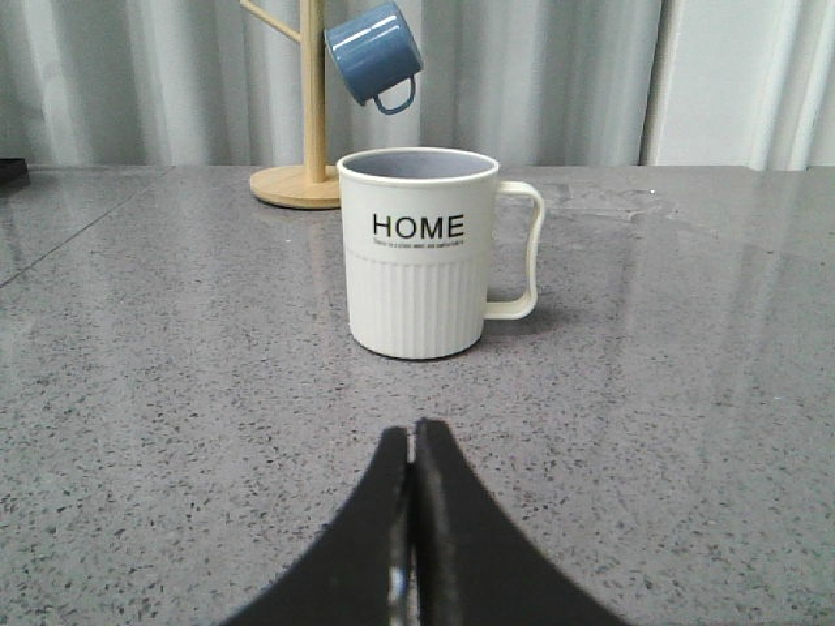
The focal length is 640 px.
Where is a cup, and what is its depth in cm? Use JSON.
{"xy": [419, 254], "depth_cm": 30.8}
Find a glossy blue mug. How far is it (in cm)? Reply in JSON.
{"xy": [376, 54], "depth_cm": 55.3}
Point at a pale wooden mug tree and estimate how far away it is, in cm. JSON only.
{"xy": [309, 118], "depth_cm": 60.5}
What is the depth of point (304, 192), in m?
0.596
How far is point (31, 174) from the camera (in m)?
0.696
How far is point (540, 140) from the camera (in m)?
0.778
